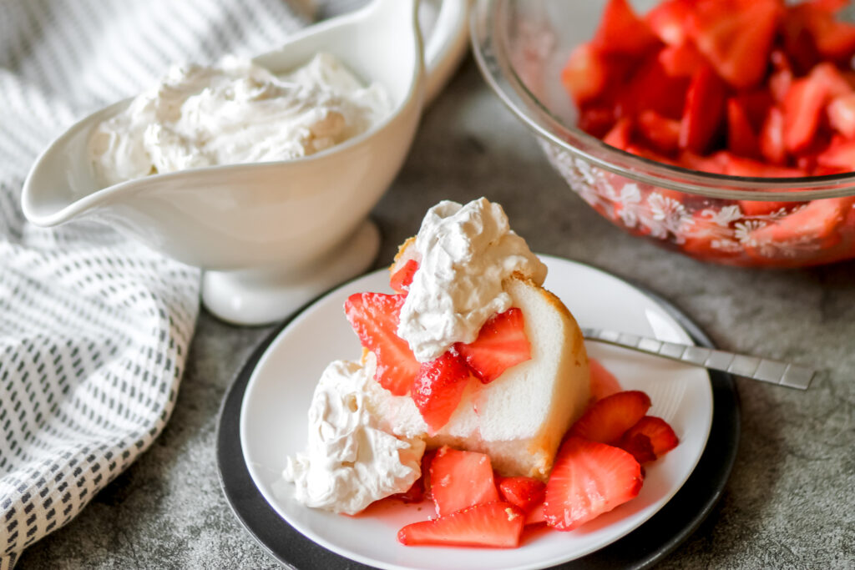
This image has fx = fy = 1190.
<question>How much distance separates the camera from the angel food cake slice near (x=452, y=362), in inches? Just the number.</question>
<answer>15.4</answer>
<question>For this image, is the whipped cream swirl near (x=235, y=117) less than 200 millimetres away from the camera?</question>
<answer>No</answer>
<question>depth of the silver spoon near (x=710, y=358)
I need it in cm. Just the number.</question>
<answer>42.0</answer>
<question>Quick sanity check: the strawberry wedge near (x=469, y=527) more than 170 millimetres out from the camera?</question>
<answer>Yes</answer>
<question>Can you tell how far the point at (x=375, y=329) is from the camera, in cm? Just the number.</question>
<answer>40.4</answer>
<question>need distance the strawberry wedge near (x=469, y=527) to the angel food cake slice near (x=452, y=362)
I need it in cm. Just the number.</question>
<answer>5.3</answer>
